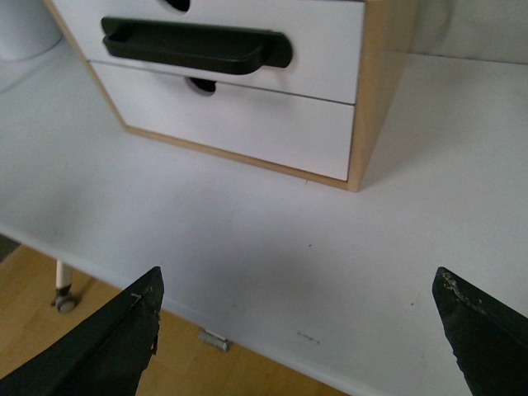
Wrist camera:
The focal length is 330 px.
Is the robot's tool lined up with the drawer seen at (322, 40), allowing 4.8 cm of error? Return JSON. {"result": false}
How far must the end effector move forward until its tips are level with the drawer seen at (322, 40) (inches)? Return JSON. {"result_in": 7.3}
